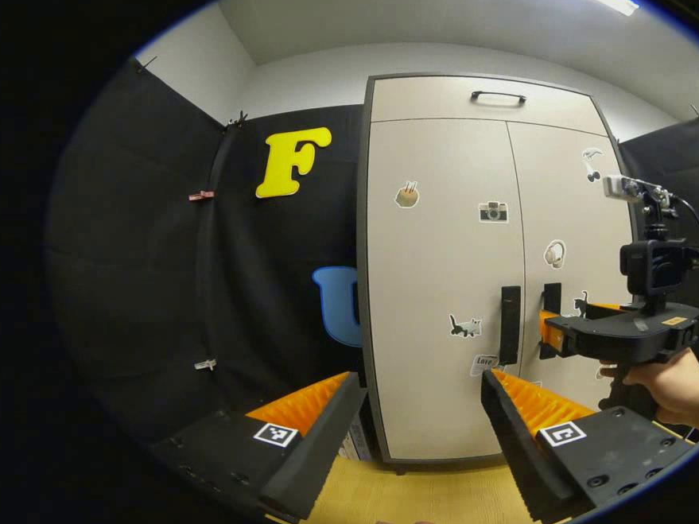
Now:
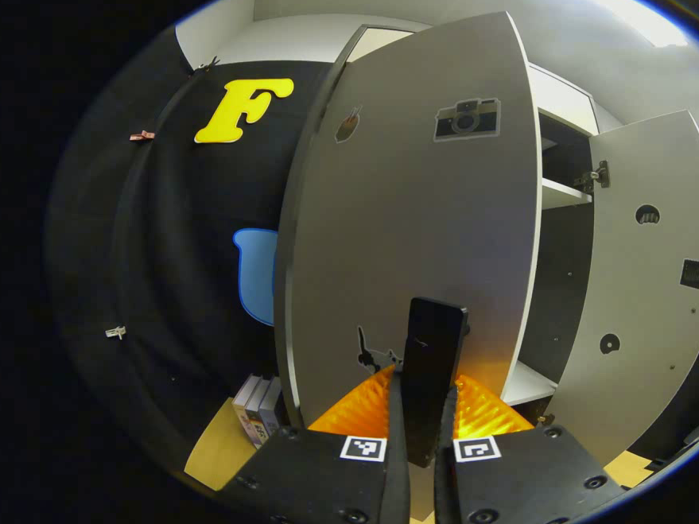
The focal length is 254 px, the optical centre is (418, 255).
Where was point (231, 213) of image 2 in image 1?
[306, 255]
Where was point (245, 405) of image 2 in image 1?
hidden
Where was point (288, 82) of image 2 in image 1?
[324, 131]
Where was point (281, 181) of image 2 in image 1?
[345, 223]
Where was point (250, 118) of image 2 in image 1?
[301, 170]
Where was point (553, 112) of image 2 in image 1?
[561, 126]
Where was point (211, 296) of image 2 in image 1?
[298, 326]
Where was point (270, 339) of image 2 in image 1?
[355, 358]
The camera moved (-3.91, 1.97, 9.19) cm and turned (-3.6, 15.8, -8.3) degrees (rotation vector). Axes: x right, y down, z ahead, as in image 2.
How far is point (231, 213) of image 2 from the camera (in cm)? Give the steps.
In image 1: (306, 255)
Lens distortion: too large to triangulate
Depth ≈ 57.3 cm
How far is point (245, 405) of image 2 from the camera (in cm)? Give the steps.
In image 1: hidden, so can't triangulate
Depth ≈ 35.4 cm
